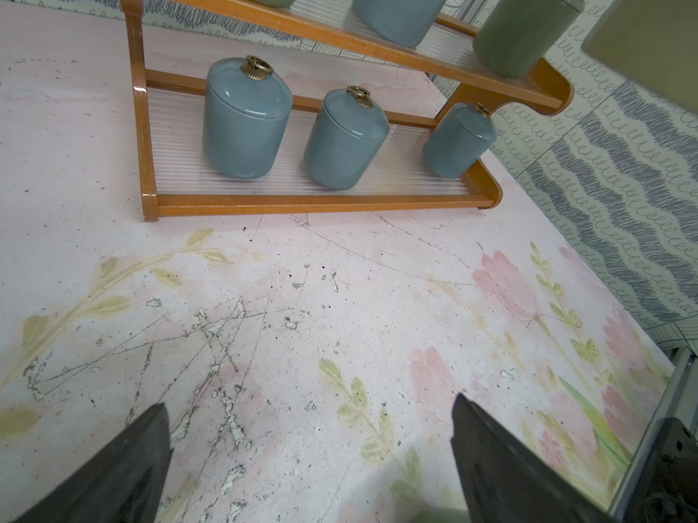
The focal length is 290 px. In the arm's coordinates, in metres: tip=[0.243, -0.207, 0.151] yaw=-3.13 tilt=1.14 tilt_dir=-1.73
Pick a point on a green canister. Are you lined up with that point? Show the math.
Green canister: pixel (524, 26)
Going straight down, the gripper lands at: (242, 457)
Gap right in the picture ≈ 0.209 m
Gap up in the picture ≈ 0.342 m
Picture right, in the arm's axes = (cos(yaw), sin(yaw)) = (cos(-3.13), sin(-3.13)) = (-1.000, -0.012)
Picture up, in the arm's axes = (-sin(yaw), cos(yaw)) = (0.012, -1.000)
Move = gap right * picture right + gap up * picture up = 0.209 * (-1.000, -0.012) + 0.342 * (0.012, -1.000) = (-0.205, -0.345) m
Target = tip + move = (0.243, -0.207) + (-0.205, -0.345) = (0.038, -0.552) m
Length of the move = sqrt((-0.205)^2 + (-0.345)^2) = 0.401 m
Lined up (within 0.02 m)? 0.401 >= 0.02, so no
